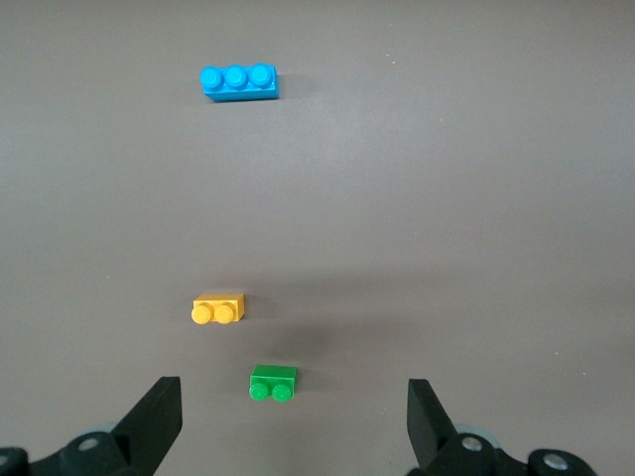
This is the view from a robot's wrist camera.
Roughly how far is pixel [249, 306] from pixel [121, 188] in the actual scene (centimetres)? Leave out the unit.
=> 25.2
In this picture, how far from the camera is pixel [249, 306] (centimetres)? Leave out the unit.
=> 57.0
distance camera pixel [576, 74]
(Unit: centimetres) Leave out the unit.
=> 52.1
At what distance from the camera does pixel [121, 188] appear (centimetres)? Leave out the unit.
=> 55.2
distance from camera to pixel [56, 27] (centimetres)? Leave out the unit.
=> 52.6
